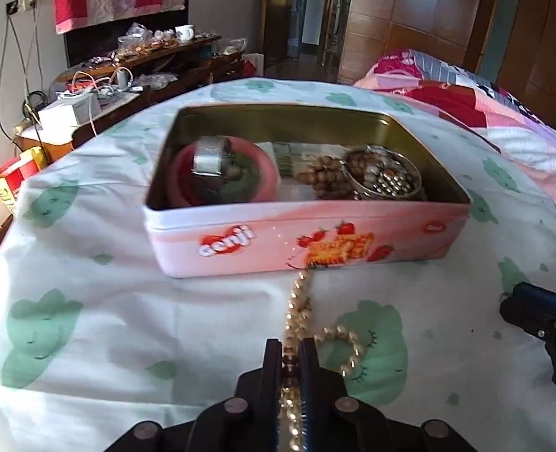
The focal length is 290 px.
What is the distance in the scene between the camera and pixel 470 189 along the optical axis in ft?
0.84

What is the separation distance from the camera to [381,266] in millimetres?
172

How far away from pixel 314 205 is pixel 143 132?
22.8 cm

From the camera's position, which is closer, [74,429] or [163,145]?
[74,429]

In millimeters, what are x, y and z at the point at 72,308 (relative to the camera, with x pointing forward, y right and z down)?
(121, -108, 38)

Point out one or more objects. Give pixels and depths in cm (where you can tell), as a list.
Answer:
- pink bangle [264,167]
- pearl necklace [300,305]
- open pink biscuit tin [308,239]: 15.2 cm

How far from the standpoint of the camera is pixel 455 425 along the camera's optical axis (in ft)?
0.32

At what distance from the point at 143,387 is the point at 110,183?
0.17 metres

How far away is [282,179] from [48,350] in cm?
19.7

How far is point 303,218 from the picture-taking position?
5.59 inches

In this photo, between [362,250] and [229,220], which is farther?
[362,250]

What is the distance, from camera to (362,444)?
53mm

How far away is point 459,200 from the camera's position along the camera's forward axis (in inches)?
6.71

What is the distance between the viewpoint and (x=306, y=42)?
4.26 meters

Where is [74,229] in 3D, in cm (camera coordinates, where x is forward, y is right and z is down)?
(16.4, -13.7, -0.3)

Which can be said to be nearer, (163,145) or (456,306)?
(456,306)

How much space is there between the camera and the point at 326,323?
5.55 inches

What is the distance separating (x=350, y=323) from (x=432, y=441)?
0.09 m
